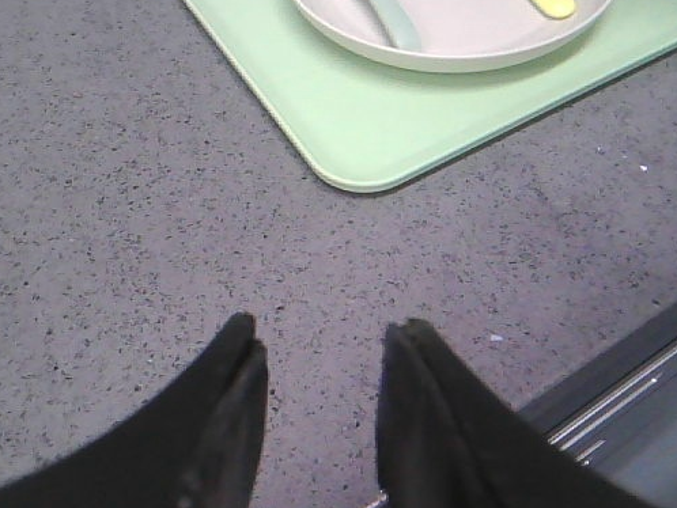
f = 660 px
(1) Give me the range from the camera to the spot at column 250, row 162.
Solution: The depth is 37.4 centimeters.
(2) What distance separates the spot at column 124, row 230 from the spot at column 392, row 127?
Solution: Roughly 15.9 centimeters.
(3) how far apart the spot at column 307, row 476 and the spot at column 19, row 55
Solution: 33.5 centimeters or so.
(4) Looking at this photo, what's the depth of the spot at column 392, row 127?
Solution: 38.2 centimeters or so.
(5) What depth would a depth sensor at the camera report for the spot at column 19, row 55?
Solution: It's 43.4 centimeters away.
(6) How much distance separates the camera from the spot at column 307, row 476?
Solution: Its depth is about 27.8 centimeters.
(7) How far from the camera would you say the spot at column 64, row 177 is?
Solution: Roughly 37.3 centimeters from the viewpoint.
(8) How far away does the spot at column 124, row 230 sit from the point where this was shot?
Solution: Roughly 35.1 centimeters.
